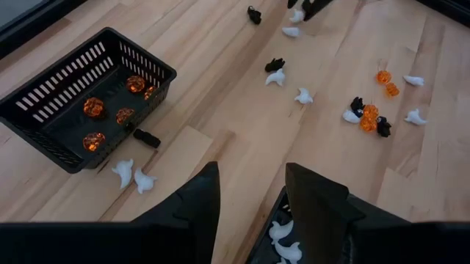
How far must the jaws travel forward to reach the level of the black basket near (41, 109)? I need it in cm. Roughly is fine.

17

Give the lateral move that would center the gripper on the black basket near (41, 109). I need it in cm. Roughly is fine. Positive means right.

-24

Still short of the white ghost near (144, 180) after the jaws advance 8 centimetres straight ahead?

yes

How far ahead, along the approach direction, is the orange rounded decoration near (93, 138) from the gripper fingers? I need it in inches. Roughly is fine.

7

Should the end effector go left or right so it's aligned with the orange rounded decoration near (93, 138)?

left

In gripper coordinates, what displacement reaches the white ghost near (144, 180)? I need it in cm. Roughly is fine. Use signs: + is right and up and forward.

(-12, -9, 14)

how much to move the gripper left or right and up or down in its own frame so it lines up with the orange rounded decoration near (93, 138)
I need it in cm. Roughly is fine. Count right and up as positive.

(-18, -5)

